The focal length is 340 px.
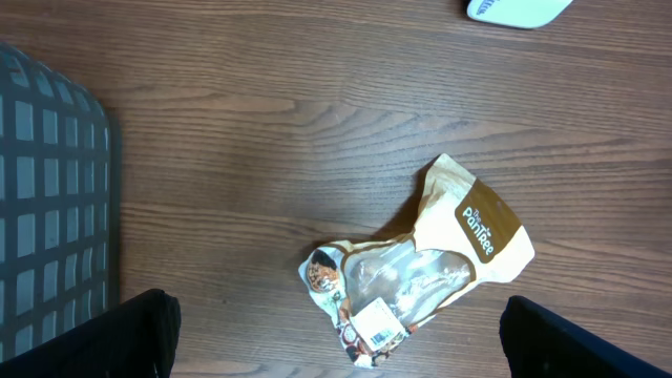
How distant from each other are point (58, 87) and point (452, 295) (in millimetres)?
384

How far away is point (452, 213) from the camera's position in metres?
0.321

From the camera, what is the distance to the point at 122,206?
1.155ft

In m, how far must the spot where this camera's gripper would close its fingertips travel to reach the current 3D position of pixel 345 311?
0.255

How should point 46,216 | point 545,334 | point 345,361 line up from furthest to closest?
1. point 345,361
2. point 46,216
3. point 545,334

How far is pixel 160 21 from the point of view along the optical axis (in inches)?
13.69

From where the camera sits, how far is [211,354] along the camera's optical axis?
0.362 metres

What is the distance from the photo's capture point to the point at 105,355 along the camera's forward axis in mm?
70

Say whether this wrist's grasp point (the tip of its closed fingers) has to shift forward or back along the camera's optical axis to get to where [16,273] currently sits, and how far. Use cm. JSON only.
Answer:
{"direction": "forward", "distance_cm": 10.6}

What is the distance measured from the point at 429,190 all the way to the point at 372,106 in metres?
0.107

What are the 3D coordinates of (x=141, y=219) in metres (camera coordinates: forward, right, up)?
(0.353, -0.205, -0.031)

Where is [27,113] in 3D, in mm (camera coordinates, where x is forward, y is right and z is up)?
(207, -190, 47)

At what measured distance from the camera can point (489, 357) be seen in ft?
1.238

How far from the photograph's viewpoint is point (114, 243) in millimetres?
338

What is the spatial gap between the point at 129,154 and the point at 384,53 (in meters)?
0.287

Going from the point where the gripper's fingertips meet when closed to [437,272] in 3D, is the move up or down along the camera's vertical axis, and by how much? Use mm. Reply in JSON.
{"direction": "down", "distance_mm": 47}

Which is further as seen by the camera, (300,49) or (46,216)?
(300,49)

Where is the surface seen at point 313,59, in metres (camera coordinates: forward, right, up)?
(0.356, -0.025, 0.137)

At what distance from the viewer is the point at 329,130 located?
14.16 inches

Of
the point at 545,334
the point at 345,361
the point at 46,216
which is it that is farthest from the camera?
the point at 345,361

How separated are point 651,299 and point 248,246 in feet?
1.498

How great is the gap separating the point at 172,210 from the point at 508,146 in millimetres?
365

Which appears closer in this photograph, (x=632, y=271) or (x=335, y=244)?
(x=335, y=244)

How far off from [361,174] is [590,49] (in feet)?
0.945

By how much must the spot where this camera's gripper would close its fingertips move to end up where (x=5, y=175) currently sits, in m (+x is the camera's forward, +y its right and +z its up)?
(0.096, -0.187, 0.042)

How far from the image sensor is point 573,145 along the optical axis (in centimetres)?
37.3

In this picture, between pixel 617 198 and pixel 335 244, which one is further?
pixel 617 198
